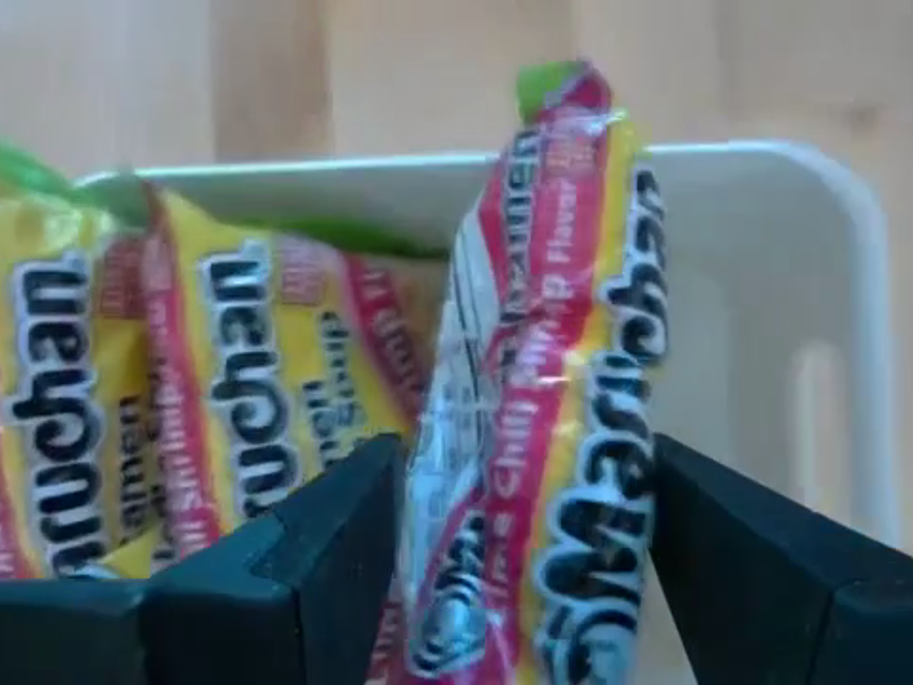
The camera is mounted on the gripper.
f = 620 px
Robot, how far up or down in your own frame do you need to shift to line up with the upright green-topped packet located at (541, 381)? up by 1.9 centimeters
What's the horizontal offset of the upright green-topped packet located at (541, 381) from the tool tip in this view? right by 0.2 centimeters
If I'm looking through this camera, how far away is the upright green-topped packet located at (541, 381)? about 9.4 centimeters
